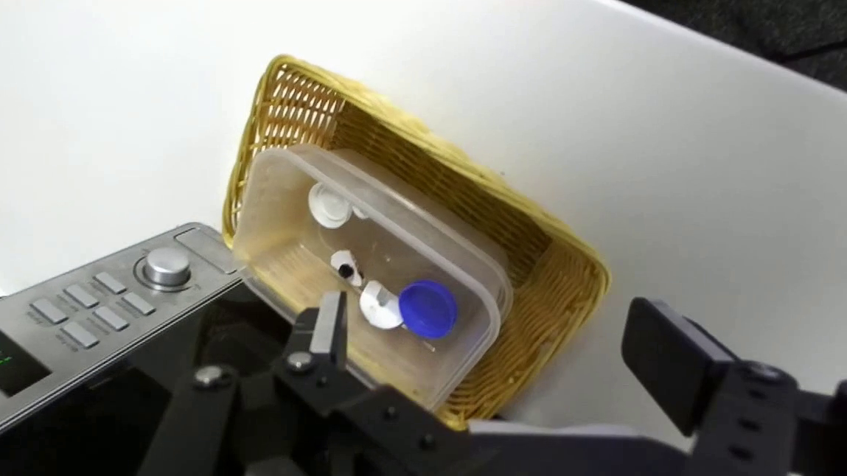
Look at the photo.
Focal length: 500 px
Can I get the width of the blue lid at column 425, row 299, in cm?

4.0 cm

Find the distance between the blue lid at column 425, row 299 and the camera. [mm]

339 mm

